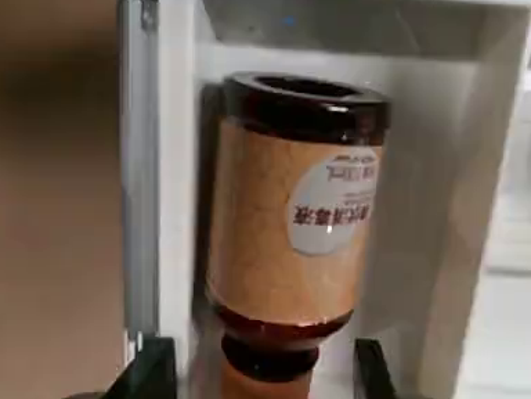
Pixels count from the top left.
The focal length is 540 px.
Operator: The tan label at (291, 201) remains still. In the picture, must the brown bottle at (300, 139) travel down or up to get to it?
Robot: down
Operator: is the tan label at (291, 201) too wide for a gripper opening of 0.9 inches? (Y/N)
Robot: Y
